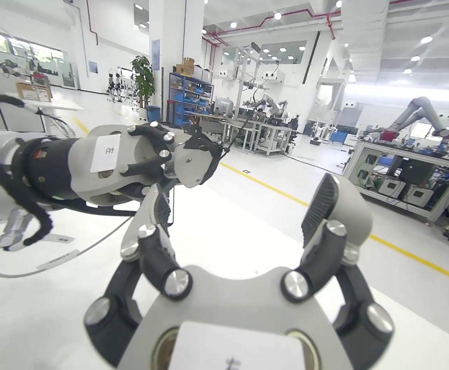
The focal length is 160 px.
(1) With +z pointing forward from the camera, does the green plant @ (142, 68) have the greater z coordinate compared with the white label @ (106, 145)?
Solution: yes
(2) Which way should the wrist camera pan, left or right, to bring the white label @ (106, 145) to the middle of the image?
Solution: left
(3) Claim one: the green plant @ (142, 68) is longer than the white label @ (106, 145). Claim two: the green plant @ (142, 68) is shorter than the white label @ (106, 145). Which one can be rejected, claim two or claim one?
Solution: claim two
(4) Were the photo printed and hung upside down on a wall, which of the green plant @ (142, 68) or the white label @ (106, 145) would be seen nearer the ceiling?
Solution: the white label
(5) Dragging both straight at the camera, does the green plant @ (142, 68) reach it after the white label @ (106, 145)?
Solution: yes
